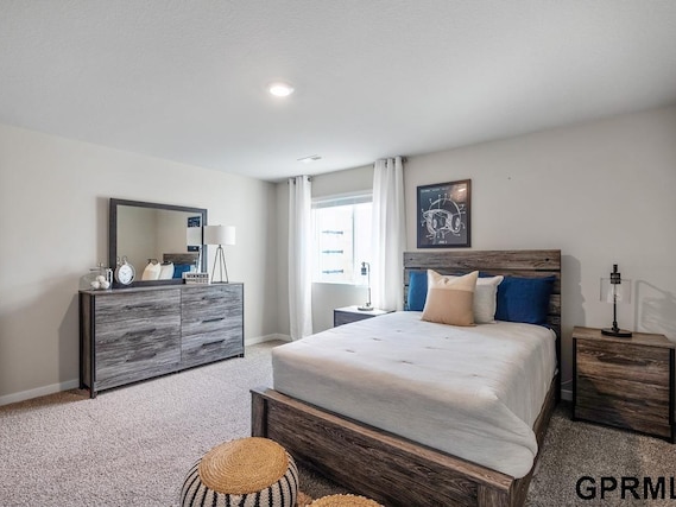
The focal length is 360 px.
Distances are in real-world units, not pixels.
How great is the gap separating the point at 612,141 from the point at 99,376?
194 inches

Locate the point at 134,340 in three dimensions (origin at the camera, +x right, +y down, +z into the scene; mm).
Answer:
(-1990, 849, 3493)

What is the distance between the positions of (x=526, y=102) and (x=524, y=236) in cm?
127

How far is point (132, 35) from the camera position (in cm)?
186

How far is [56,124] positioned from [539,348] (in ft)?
13.9

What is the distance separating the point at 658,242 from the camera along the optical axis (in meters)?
2.83

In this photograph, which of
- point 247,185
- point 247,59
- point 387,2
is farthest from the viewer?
point 247,185

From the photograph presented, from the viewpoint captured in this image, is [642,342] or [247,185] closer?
[642,342]

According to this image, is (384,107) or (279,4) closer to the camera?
(279,4)

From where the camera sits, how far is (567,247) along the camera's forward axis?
323 centimetres

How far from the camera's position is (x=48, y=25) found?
1.78 m

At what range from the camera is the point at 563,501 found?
1.81 metres

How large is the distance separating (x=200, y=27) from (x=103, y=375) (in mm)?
3057

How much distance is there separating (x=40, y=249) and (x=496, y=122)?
4242mm

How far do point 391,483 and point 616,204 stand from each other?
2.87 meters

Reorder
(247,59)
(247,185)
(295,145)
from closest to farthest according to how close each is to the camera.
(247,59)
(295,145)
(247,185)

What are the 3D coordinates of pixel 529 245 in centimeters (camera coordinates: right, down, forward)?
(181, -8, 342)

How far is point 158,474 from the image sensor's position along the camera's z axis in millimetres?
2057

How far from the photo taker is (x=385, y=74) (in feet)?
7.47

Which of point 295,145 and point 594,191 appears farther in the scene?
point 295,145

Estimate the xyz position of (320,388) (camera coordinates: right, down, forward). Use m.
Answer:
(-0.10, 0.76, 2.00)

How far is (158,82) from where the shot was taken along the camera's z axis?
2.36m

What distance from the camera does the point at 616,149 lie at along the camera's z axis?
300 cm
